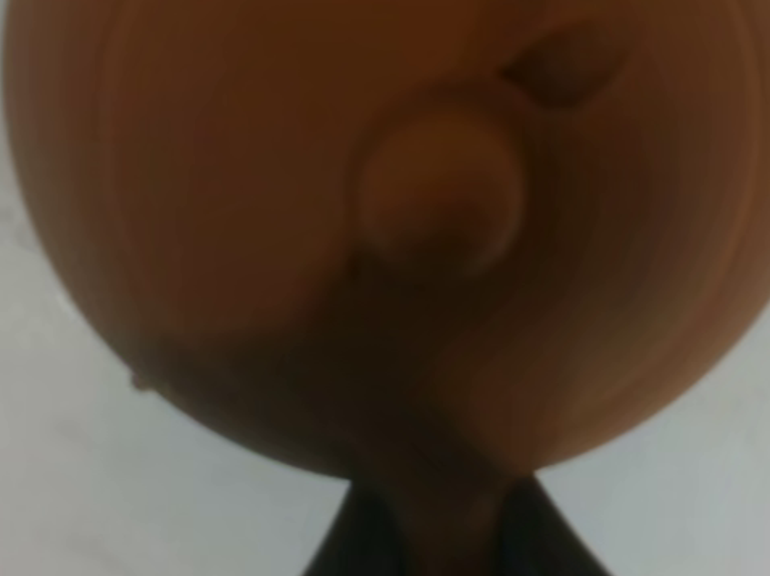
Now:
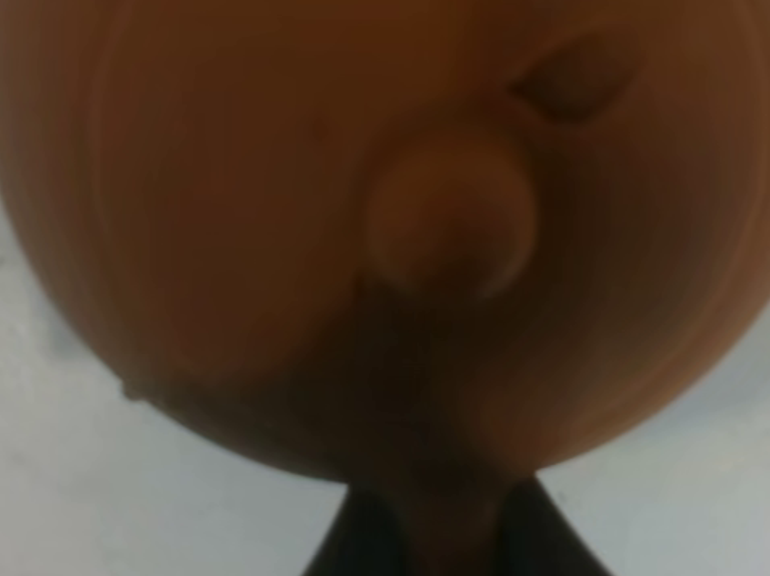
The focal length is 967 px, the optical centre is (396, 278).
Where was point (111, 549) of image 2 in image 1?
[155, 508]
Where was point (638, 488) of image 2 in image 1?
[624, 451]
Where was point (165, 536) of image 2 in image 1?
[202, 496]
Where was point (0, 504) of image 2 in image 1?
[56, 469]
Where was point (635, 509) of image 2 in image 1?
[621, 470]
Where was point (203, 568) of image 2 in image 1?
[236, 524]
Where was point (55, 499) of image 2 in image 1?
[104, 464]
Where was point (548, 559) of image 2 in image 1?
on the gripper
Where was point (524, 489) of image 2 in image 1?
on the gripper
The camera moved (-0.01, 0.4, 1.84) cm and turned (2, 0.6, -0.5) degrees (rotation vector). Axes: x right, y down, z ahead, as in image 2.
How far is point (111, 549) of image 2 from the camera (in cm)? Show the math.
In image 1: (155, 508)
Lens distortion: small
Without the rotation = (155, 508) rotated by (-2, -0.6, 0.5) degrees = (140, 542)
Disparity in x = 140 - 111 = 29 px
Pixels from centre = 140 - 396 = -256 px
Depth = (focal length * move right - pixels from centre * move ahead) / disparity = (967 * (-0.01) - (-256) * 1.84) / 29 = (-9.67 - (-471.04)) / 29 = 461.37 / 29 = 15.9 cm
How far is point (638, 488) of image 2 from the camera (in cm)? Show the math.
In image 1: (624, 451)
Lens distortion: small
Without the rotation = (624, 451) rotated by (-2, -0.6, 0.5) degrees = (613, 488)
Disparity in x = 613 - 638 = -25 px
Pixels from centre = 613 - 396 = 217 px
Depth = (focal length * move right - pixels from centre * move ahead) / disparity = (967 * (-0.01) - 217 * 1.84) / (-25) = (-9.67 - 399.28) / (-25) = -408.95 / (-25) = 16.4 cm
